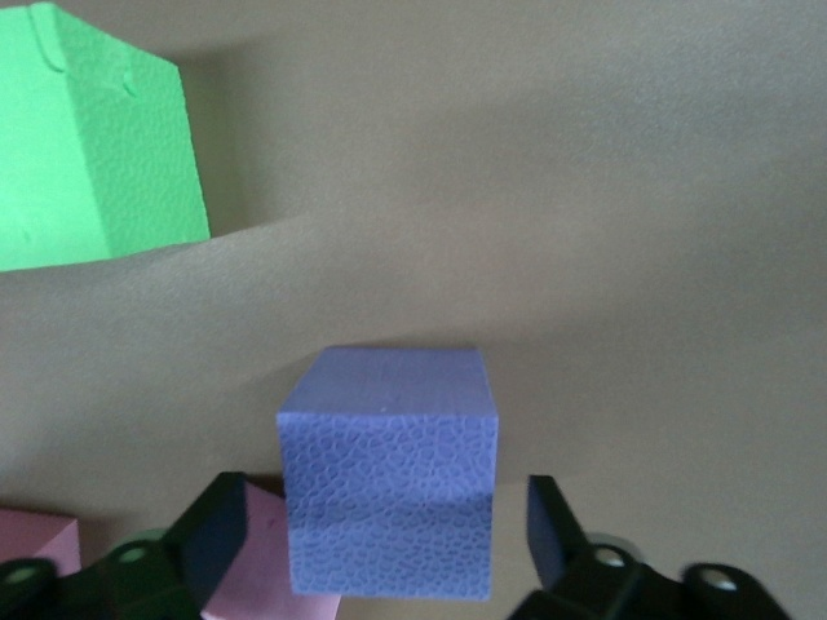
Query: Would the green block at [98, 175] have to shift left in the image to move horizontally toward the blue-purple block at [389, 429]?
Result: No
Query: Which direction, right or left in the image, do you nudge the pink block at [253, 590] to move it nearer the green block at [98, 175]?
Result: Left
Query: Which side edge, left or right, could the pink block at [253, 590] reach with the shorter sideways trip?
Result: Left
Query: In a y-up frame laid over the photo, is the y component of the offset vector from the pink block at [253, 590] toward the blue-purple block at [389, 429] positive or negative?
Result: Positive
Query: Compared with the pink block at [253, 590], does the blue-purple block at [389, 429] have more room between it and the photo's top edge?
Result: No
